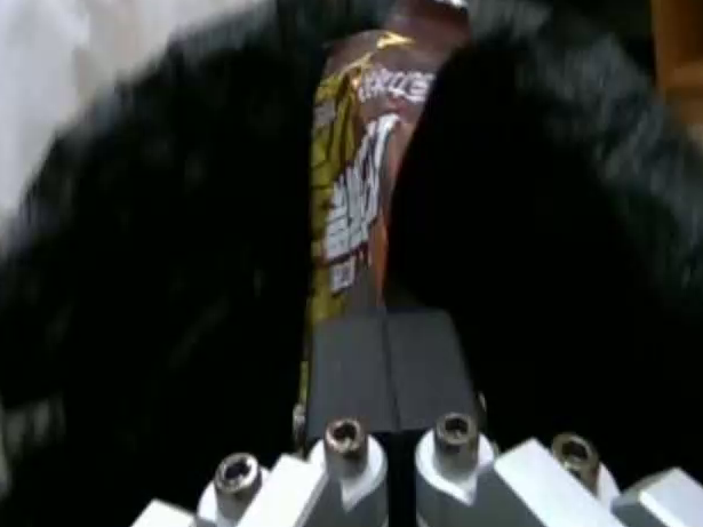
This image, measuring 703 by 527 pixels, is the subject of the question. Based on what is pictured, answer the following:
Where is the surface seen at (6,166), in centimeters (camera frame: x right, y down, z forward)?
(-28.1, -5.9, 44.6)

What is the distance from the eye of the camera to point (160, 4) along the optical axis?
51.1 centimetres

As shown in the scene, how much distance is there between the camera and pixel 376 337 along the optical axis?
12.6cm

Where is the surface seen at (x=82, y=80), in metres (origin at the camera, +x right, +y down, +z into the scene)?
(-0.234, -0.119, 0.477)

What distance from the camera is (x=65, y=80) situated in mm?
468

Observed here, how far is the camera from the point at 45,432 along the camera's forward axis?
0.220m

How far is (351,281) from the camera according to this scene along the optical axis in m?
0.152

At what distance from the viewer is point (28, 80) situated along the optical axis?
17.77 inches

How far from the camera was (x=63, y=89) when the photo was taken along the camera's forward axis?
468 mm

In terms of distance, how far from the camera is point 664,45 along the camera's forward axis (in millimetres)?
1011

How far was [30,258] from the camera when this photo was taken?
0.210 metres
